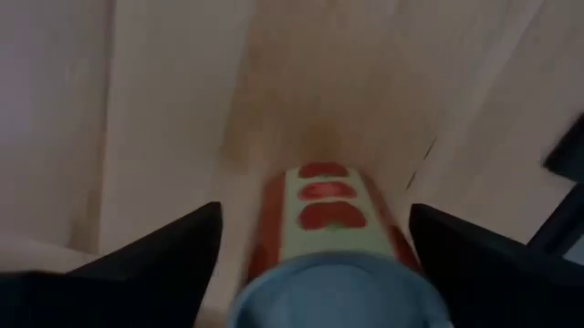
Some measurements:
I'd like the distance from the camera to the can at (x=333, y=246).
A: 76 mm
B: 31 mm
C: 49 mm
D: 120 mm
A: 76 mm
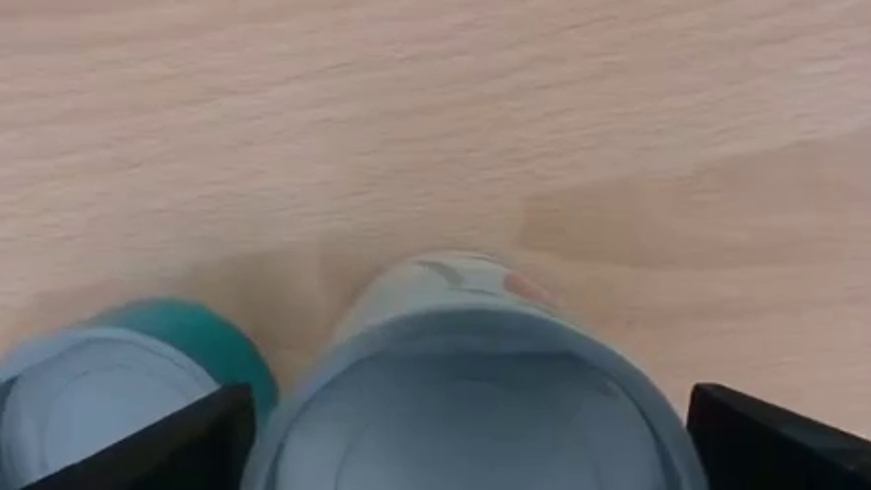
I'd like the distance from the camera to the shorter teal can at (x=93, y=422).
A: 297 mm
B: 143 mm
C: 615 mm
B: 143 mm
